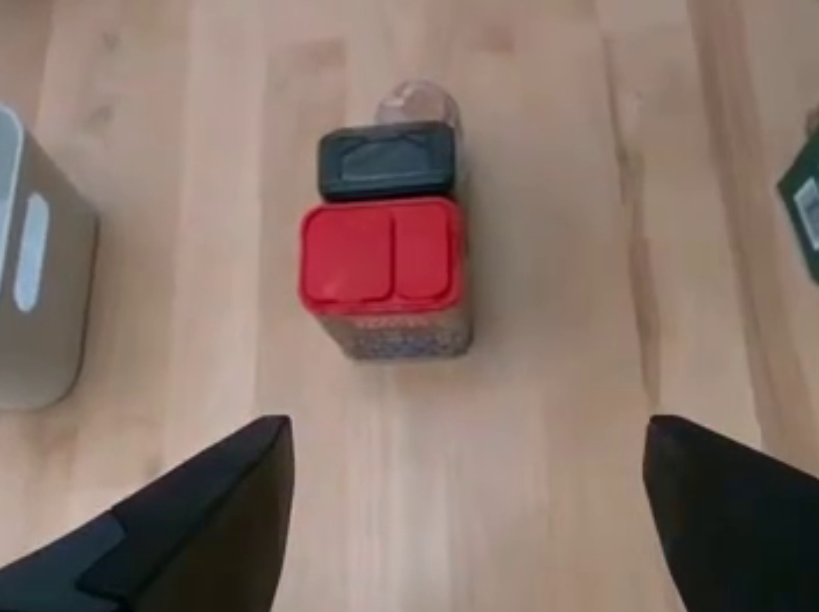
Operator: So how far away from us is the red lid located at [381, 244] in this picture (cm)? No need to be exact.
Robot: Roughly 30 cm from the viewpoint.
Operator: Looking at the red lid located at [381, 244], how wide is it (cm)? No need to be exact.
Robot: Roughly 4 cm.
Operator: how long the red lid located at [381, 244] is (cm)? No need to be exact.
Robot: Looks like 6 cm.
